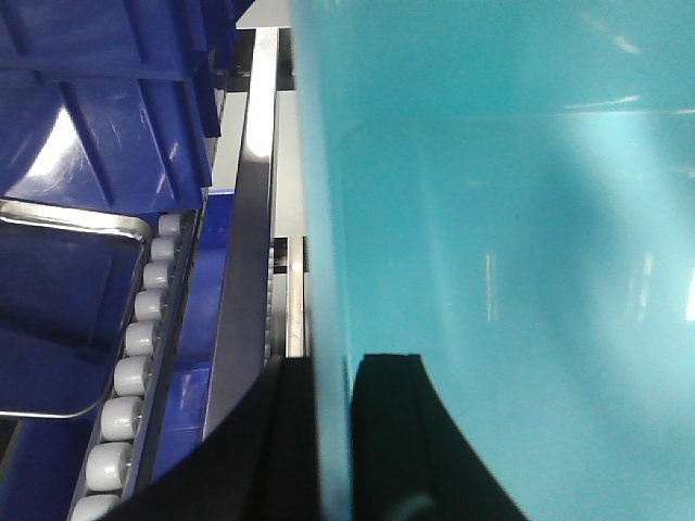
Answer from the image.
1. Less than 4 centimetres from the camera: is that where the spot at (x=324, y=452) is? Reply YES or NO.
NO
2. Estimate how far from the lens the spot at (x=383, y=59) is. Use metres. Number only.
0.234
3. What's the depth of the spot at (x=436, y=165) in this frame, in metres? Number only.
0.241
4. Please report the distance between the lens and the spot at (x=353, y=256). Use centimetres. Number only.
23.9
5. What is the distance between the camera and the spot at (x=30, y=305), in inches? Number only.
19.7
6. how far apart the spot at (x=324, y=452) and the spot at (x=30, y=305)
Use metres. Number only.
0.506
